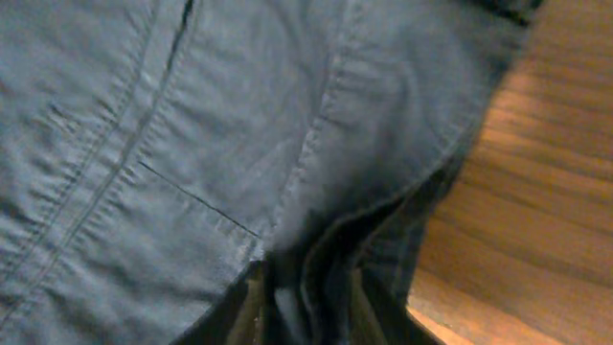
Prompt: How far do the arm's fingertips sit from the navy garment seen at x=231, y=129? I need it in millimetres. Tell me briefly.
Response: approx 75mm

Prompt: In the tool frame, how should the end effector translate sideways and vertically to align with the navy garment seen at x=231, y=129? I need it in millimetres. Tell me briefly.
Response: You'd move 32mm to the left and 31mm up.

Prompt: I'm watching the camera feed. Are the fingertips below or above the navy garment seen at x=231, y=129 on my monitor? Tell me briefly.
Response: In the shot, the fingertips are below the navy garment seen at x=231, y=129.

